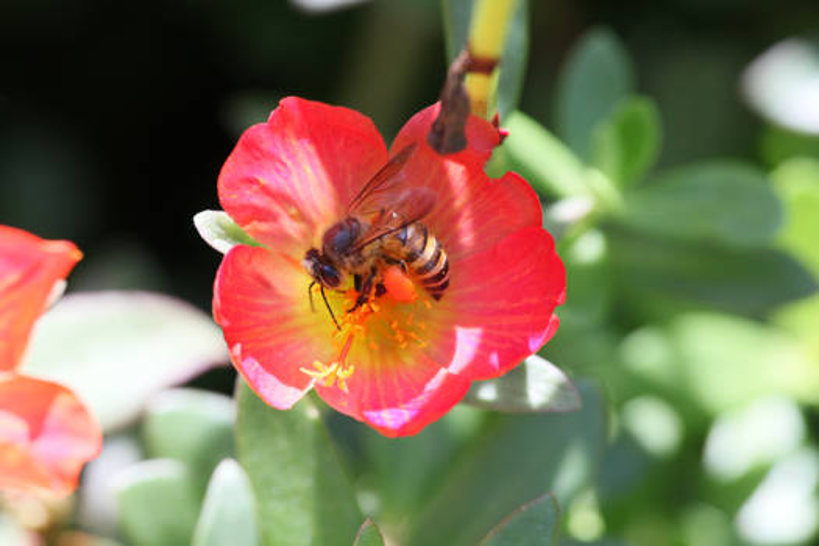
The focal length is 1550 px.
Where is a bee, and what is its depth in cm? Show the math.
Pixel: (381, 239)
Edges: (311, 306), (429, 189)
Span in the image = √((429 - 311)² + (306 - 189)²) = 166 px
Actual span ≈ 1.1 cm
Depth = focal length × actual span / span in the image = 1550 × 1.1 / 166 = 10.3 cm
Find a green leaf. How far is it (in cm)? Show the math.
Pixel: (702, 276)
Edges: (612, 269), (815, 286)
Span in the image = √((815 - 612)² + (286 - 269)²) = 204 px
Actual span ≈ 1.7 cm
Depth = focal length × actual span / span in the image = 1550 × 1.7 / 204 = 12.9 cm
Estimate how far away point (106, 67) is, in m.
0.163
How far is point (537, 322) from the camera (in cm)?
9.7
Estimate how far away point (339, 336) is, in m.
0.107
